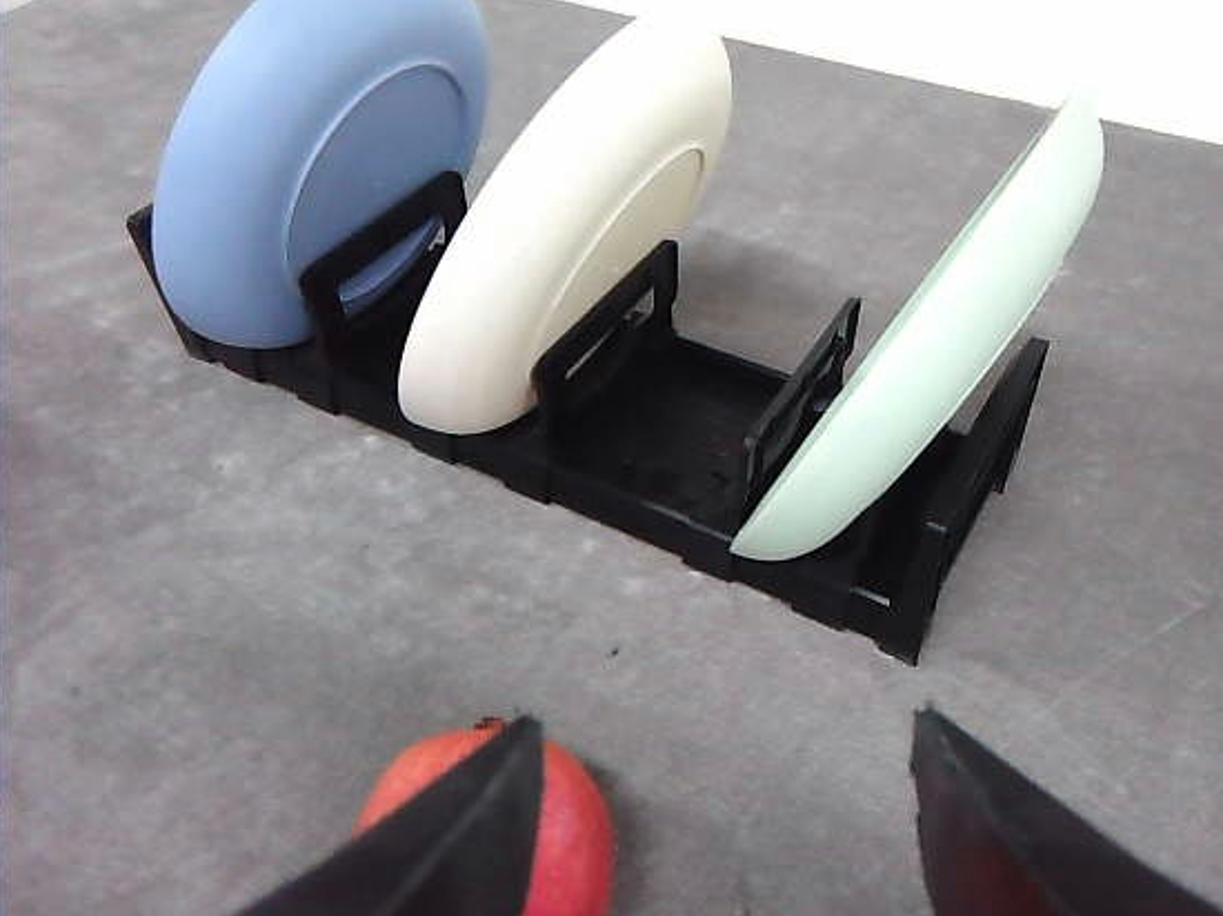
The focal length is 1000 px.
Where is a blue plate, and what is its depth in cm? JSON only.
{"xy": [339, 96], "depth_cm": 38.4}
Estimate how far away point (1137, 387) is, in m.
0.50
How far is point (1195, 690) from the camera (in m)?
0.38
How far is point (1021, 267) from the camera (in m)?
0.28
